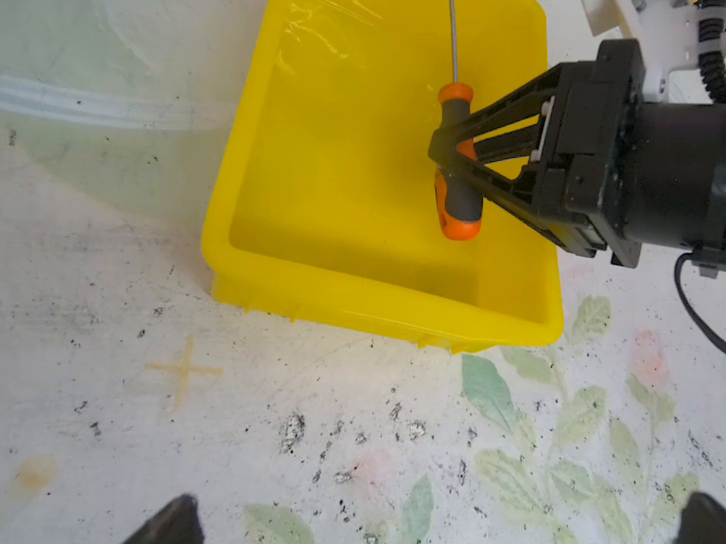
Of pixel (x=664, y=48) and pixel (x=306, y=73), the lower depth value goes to pixel (x=664, y=48).
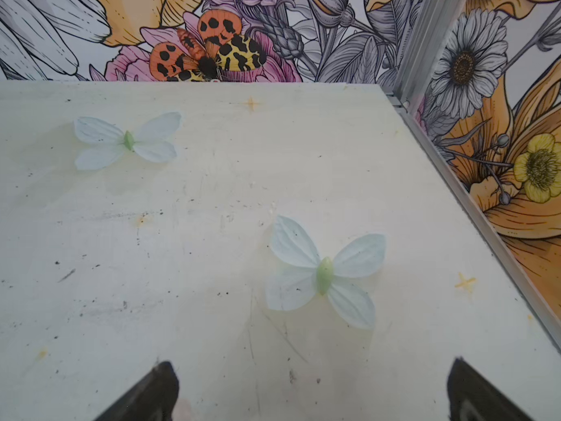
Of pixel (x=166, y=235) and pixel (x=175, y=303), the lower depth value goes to pixel (x=175, y=303).
